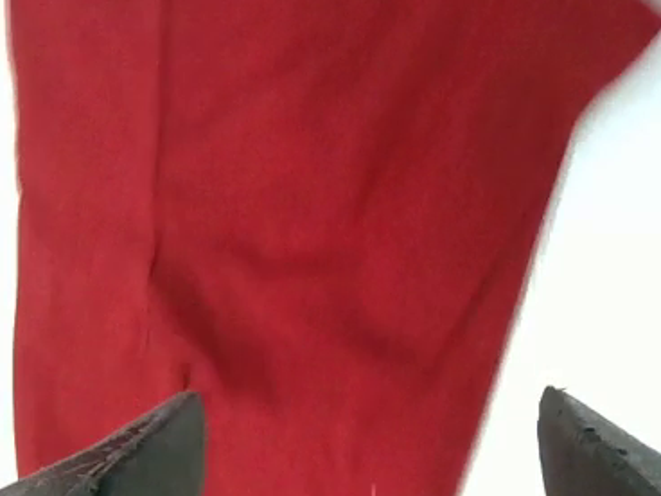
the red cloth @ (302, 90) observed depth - 22.7 centimetres.
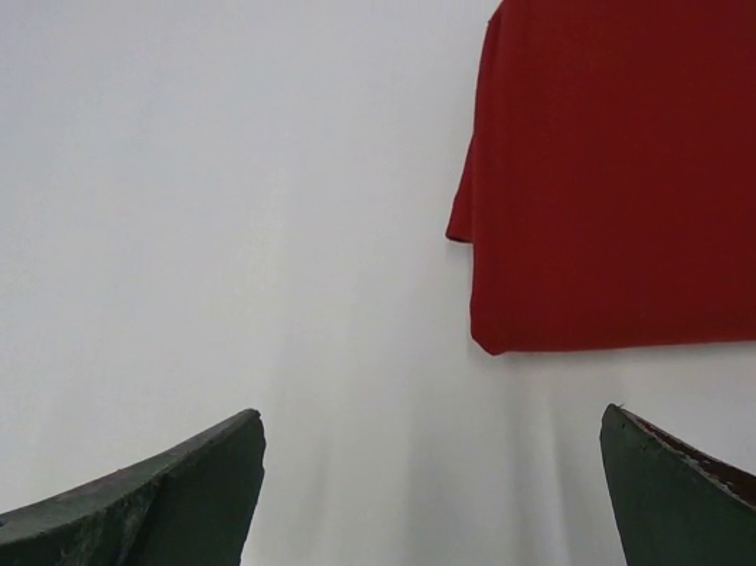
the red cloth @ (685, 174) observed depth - 22.3 centimetres.
